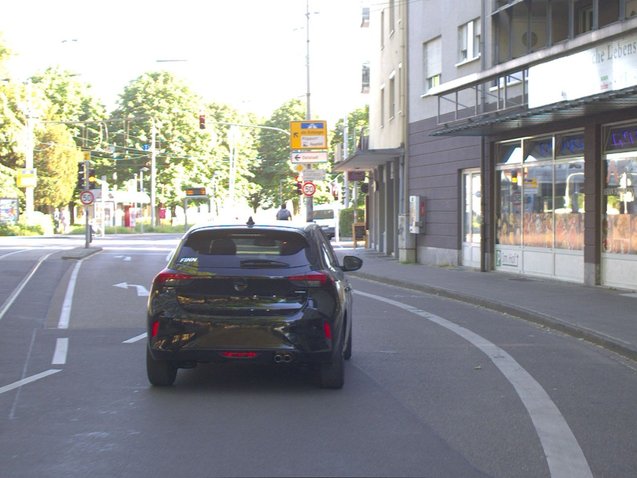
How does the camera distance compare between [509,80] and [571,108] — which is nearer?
[571,108]

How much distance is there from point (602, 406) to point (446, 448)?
8.15 feet

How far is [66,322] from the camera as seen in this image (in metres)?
18.9

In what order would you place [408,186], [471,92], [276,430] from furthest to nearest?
[408,186] > [471,92] > [276,430]

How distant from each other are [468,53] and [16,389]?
24245 millimetres

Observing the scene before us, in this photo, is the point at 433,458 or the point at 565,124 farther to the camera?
the point at 565,124

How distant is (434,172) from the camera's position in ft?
124

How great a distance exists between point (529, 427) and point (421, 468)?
6.62 feet

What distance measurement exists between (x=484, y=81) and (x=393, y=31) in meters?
21.2

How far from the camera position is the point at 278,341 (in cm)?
1070

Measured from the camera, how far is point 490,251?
3302 cm

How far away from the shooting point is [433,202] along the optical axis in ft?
122

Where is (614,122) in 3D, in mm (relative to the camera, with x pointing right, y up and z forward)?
(5387, 2101, 24856)

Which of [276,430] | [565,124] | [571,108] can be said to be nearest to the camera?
[276,430]

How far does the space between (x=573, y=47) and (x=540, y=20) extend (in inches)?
186

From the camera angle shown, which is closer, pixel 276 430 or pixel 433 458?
pixel 433 458

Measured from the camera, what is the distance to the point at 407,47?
43.2m

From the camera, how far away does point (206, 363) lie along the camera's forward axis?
35.7ft

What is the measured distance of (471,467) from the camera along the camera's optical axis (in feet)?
27.6

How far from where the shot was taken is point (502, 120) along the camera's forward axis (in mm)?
27066

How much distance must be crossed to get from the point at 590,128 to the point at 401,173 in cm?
2014

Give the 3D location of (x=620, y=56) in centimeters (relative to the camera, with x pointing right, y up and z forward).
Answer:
(470, 282, 2125)

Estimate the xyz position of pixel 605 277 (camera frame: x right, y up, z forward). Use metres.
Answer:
(5.32, -0.70, 25.32)
